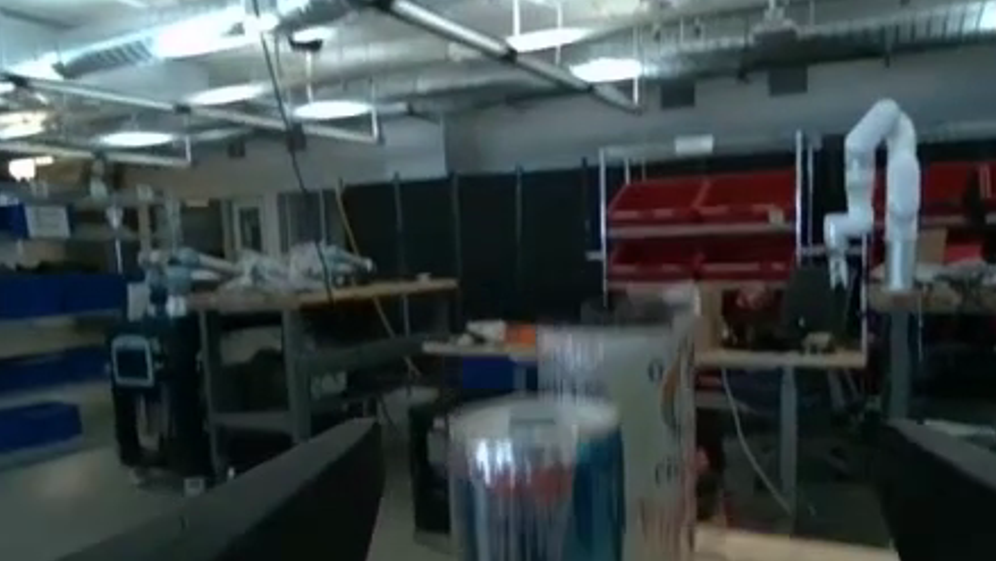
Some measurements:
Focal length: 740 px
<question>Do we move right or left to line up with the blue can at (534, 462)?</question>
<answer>That's left.</answer>
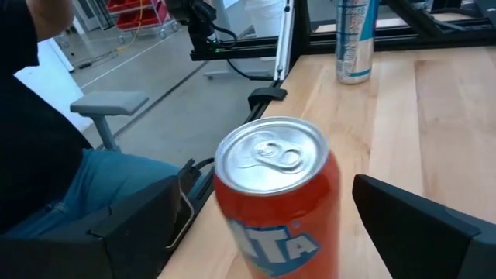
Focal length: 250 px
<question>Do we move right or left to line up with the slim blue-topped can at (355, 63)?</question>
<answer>That's right.</answer>
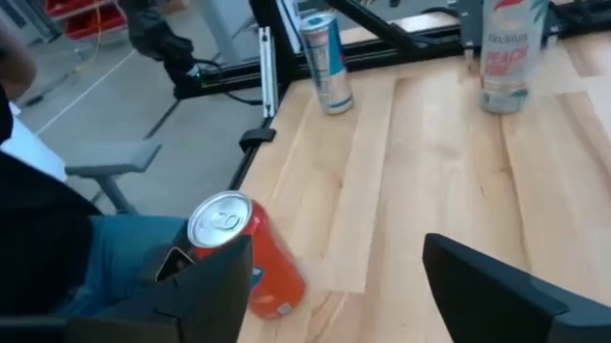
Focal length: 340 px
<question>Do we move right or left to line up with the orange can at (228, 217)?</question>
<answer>That's left.</answer>
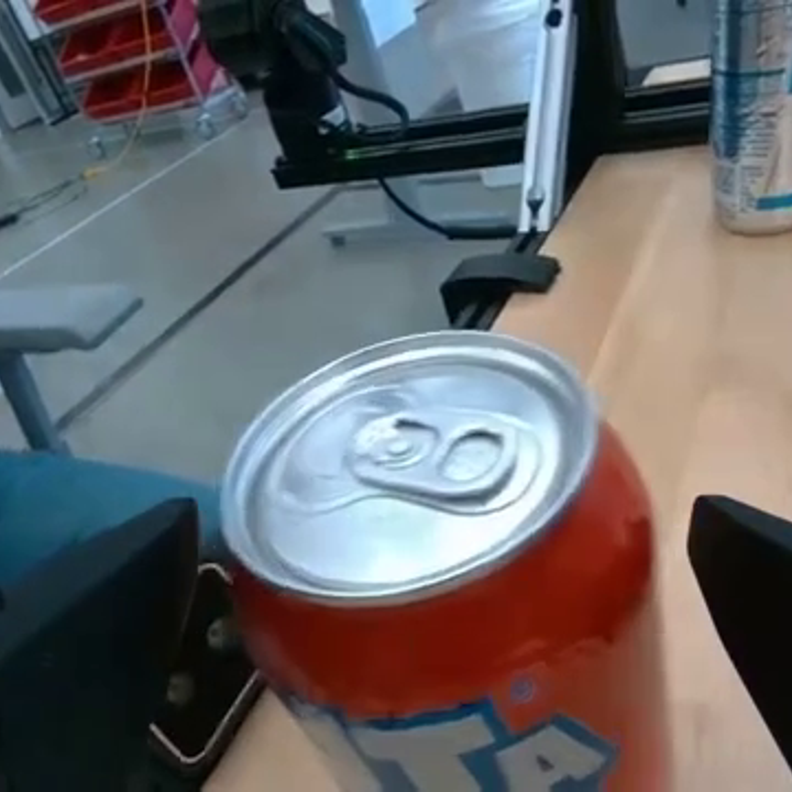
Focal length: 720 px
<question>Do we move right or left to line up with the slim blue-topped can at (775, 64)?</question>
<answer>That's right.</answer>
